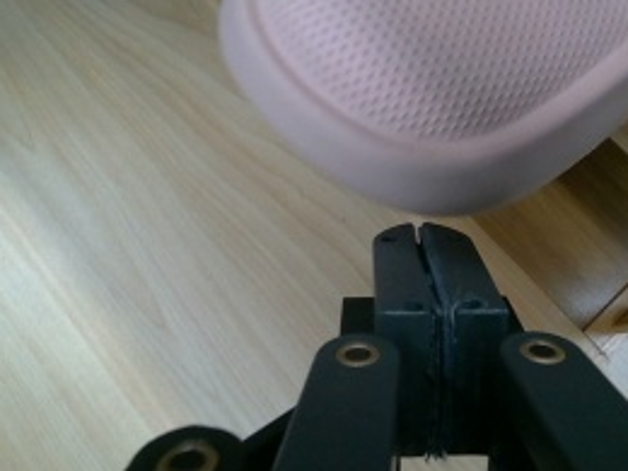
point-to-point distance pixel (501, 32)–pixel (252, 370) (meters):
0.242
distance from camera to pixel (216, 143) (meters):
0.339
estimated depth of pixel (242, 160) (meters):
0.336
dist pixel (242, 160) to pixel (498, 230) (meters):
0.164
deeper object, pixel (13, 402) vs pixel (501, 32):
pixel (13, 402)
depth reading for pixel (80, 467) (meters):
0.300
